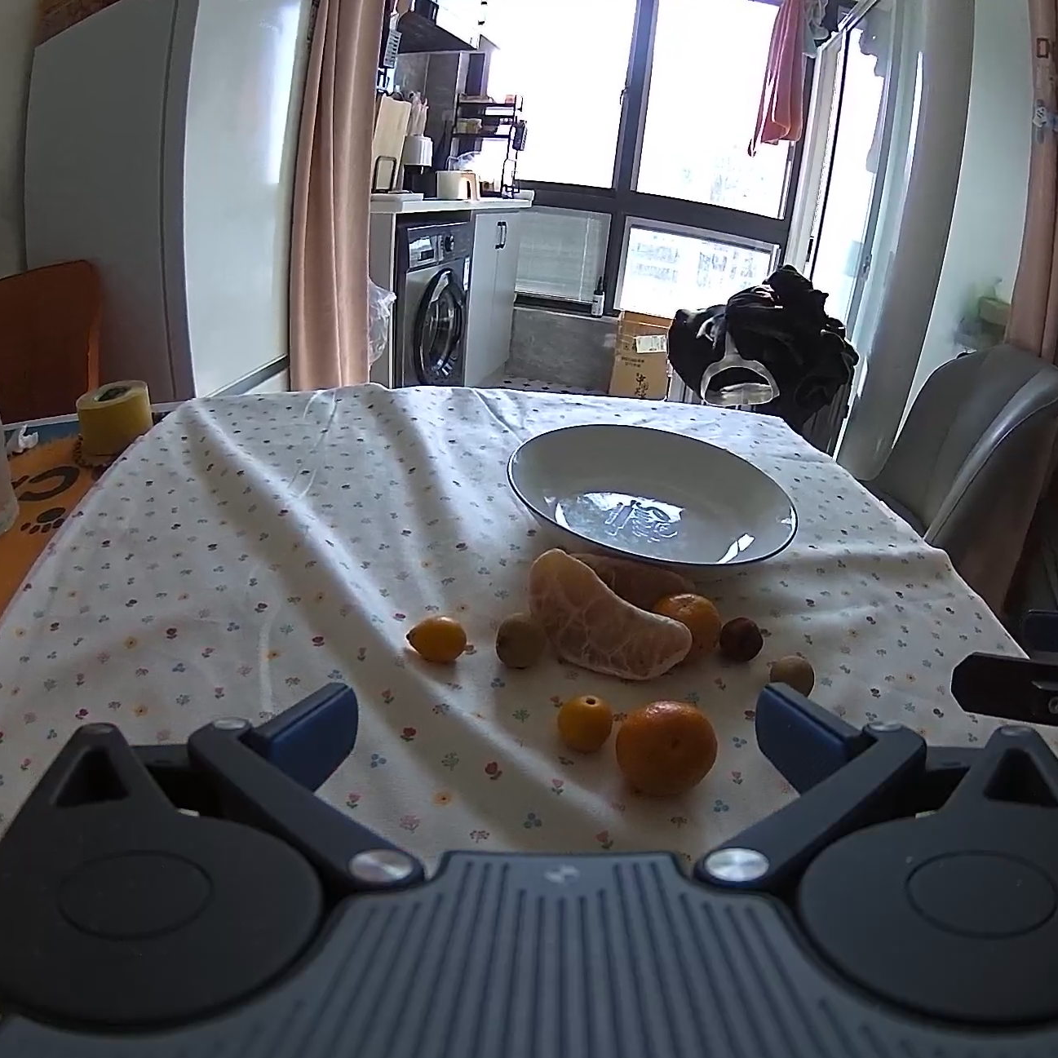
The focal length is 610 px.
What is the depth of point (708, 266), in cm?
270.1
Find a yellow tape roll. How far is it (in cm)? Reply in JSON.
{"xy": [115, 413], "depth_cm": 45.4}
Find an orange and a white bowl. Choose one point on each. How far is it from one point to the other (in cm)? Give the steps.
Orange: pixel (663, 741), depth ≈ 24.3 cm
White bowl: pixel (631, 491), depth ≈ 47.8 cm
Offset in the image plane ≈ 12.5 cm
Depth offset = 47.8 − 24.3 = 23.5 cm
Straight-line distance = √(offset in the image plane² + depth offset²) = √(12.5² + 23.5²) = 26.6 cm
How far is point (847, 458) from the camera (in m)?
1.448
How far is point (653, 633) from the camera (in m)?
0.303
